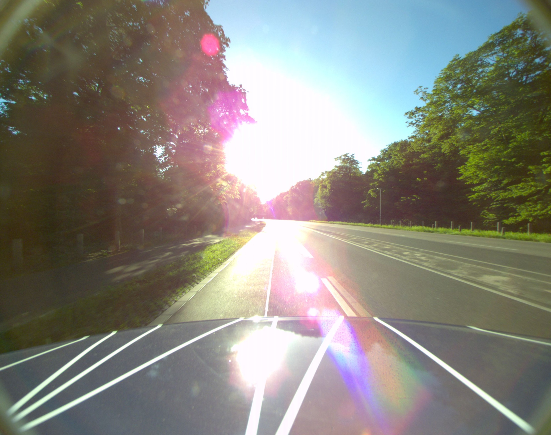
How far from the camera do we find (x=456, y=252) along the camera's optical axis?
25.3 ft

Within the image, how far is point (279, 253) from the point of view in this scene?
29.7ft

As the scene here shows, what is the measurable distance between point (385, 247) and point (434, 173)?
21.1 m

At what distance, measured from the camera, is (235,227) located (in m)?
30.7

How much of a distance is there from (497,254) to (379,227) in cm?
1598

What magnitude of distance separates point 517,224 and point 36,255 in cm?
2830

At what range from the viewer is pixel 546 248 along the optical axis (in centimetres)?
801

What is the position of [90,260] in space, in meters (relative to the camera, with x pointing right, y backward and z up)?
(-7.22, -7.50, -1.59)

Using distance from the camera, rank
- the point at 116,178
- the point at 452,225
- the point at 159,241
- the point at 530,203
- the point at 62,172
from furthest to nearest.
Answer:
the point at 452,225 → the point at 530,203 → the point at 159,241 → the point at 116,178 → the point at 62,172

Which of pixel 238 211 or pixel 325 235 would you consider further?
pixel 238 211

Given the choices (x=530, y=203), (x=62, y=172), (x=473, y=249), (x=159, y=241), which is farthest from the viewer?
(x=530, y=203)

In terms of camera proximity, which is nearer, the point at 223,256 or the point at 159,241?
the point at 223,256

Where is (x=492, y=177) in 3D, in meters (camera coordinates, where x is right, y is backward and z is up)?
(18.03, -16.13, 3.54)

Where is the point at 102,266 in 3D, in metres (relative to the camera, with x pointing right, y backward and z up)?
(-6.11, -6.78, -1.62)

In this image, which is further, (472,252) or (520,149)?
(520,149)

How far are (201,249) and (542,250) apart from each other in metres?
14.7

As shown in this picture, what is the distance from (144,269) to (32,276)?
2738mm

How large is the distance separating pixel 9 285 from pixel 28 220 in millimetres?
3890

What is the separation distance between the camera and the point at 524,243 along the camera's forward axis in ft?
30.8

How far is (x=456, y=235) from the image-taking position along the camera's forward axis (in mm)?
13393

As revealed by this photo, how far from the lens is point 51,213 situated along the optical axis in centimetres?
759

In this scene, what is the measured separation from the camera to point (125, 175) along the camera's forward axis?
10.0 meters

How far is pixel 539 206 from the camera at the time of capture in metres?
12.6
